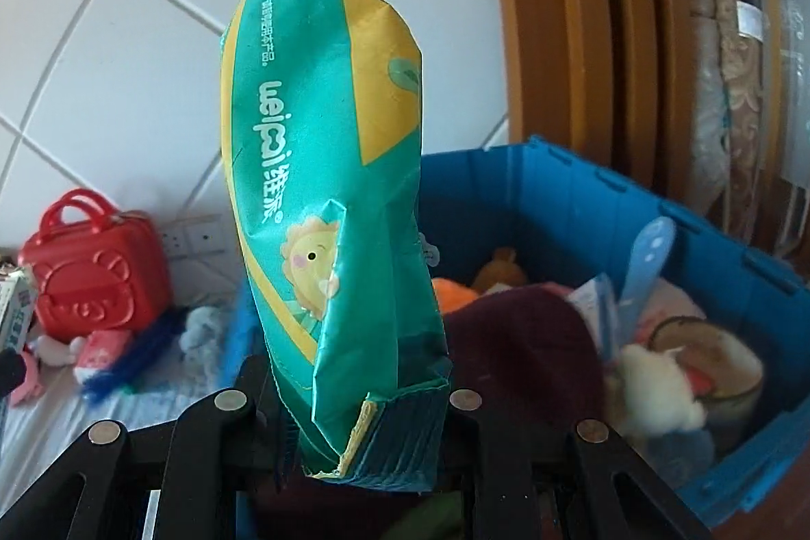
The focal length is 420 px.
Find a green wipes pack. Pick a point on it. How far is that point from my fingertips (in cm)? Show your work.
Where the fingertips would meet: pixel (351, 324), depth: about 12.9 cm
Green wipes pack: pixel (331, 213), depth: about 6.8 cm
Ahead = object depth - fingertip depth = 6.8 - 12.9 = -6.1 cm
Right of the fingertips: about -0.4 cm
Down from the fingertips: about -3.6 cm
Straight-line distance = sqrt(ahead^2 + right^2 + down^2) = sqrt((-6.1)^2 + (-0.4)^2 + (-3.6)^2) = 7.1 cm
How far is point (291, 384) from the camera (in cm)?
7.4
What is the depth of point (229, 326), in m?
0.662
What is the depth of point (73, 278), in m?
0.650
